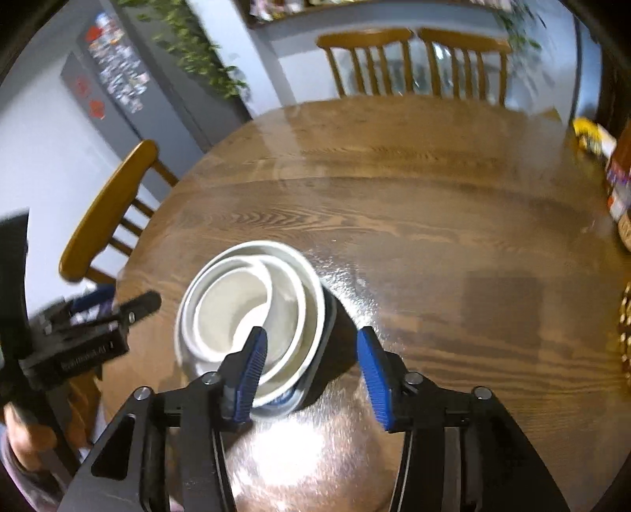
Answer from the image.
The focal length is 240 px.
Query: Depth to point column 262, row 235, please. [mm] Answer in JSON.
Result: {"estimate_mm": 306}
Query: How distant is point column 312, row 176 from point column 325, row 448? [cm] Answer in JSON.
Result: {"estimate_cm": 33.8}
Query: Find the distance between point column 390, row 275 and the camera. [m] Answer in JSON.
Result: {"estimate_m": 0.229}
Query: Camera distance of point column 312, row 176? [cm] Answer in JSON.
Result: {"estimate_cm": 34.0}
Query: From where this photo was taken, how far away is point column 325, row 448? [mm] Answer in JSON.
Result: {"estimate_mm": 165}
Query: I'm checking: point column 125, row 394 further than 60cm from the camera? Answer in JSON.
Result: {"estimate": false}
